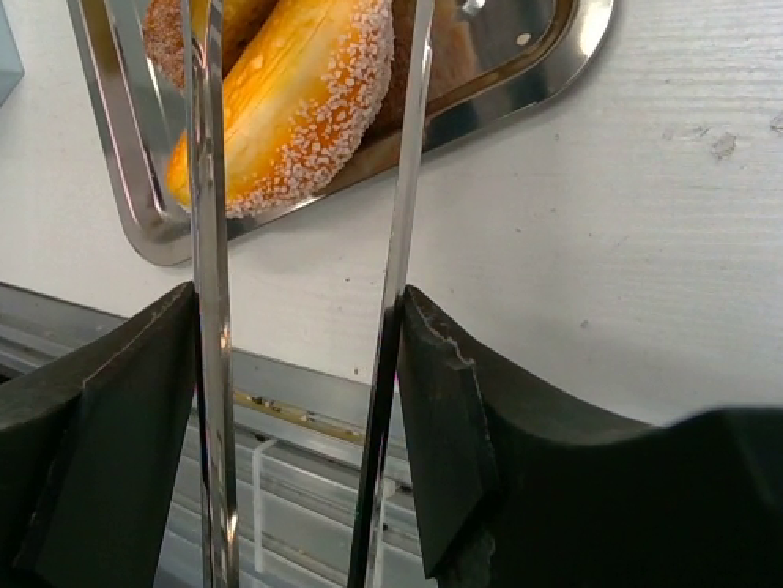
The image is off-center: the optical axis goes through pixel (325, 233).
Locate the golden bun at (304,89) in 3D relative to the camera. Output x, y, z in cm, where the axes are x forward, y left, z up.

(20.1, 0.7, 4.7)

